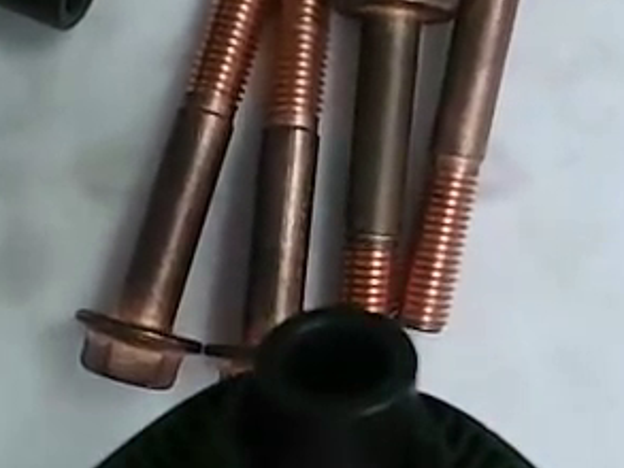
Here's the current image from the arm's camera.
Tell me how far into the scene the spot at pixel (409, 205) sits, measured from the camera. In m, please. Answer: Somewhere near 0.163 m.
Which of the two, the held sleeve at (337, 456) or the spot at pixel (152, 75), is further from the camera? Answer: The spot at pixel (152, 75) lies farther out.
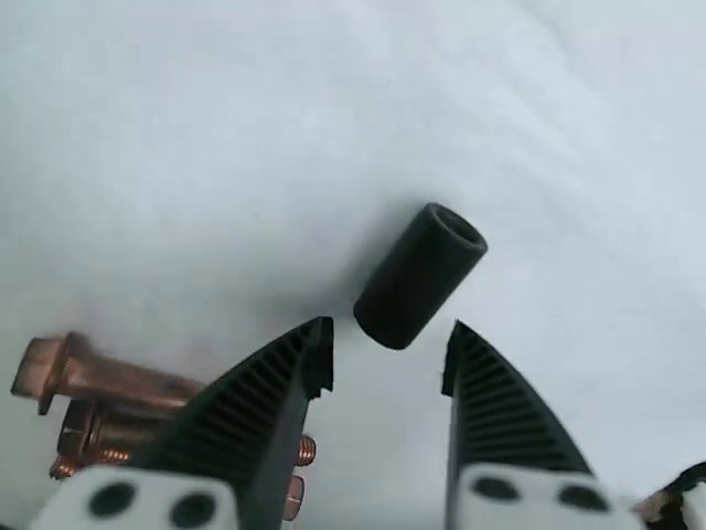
Tell me how far into the scene the spot at pixel (39, 84) sits, measured from the camera. In m, please. Answer: Somewhere near 0.098 m.
Which of the two, the lone sleeve at (419, 276) or the spot at pixel (578, 476), is further from the camera? Answer: The lone sleeve at (419, 276) lies farther out.
